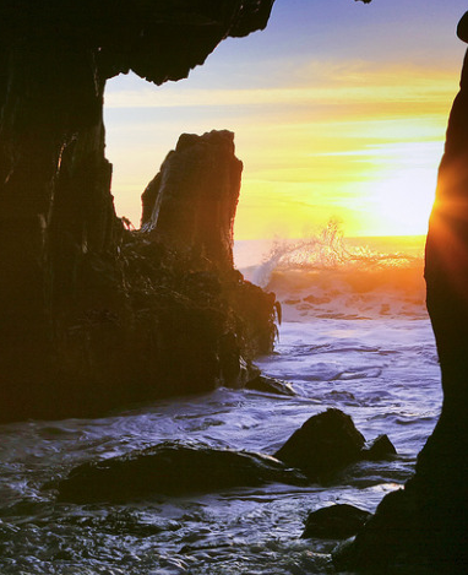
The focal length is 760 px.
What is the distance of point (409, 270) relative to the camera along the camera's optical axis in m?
49.8

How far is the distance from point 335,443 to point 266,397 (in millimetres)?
6238

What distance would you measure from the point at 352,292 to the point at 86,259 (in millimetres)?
34056

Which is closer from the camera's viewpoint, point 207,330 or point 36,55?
point 36,55

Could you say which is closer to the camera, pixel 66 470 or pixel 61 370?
pixel 66 470

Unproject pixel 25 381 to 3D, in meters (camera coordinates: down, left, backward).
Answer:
(1.56, 3.45, -12.48)

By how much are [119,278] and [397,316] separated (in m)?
28.0

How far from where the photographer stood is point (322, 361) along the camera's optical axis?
2299cm

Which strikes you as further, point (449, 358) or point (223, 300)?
point (223, 300)

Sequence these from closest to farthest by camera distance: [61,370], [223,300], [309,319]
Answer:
[61,370], [223,300], [309,319]

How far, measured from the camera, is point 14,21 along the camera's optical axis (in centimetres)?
942

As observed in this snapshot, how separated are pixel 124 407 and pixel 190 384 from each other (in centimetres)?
185

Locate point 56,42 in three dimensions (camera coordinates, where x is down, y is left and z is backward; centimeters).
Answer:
(-321, 232, -1003)

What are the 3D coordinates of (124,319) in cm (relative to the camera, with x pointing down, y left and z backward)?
(60, 207, -1432)

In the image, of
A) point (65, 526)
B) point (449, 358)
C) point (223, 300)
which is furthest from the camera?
point (223, 300)

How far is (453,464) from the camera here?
551 centimetres

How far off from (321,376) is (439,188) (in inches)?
563

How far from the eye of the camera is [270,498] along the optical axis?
25.5ft

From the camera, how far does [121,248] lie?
16580 mm

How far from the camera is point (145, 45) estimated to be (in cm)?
1106

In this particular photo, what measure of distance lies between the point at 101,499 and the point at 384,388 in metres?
11.0

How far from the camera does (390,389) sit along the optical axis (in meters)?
17.2

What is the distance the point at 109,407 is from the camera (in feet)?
45.0
